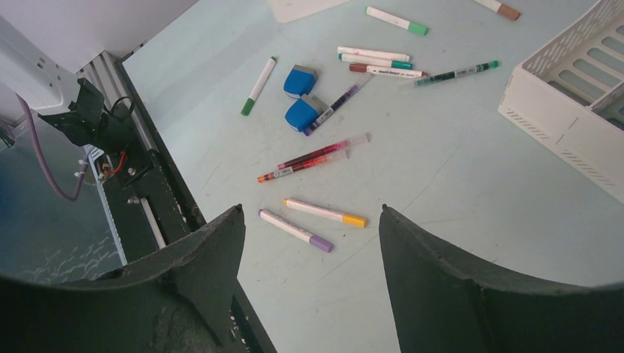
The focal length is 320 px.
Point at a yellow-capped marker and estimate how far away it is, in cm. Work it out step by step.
Location: (293, 204)
Edges: (284, 202), (365, 223)
Apparent span = sqrt((365 - 284)^2 + (223 - 202)^2) = 84 px
Actual span ≈ 12.1 cm
Depth = focal length * actual span / apparent span = 320 * 12.1 / 84 = 46.1 cm
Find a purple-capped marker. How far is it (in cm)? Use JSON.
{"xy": [313, 239], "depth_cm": 42.8}
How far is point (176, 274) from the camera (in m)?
0.075
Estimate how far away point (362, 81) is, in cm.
50.7
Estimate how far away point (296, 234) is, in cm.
44.0
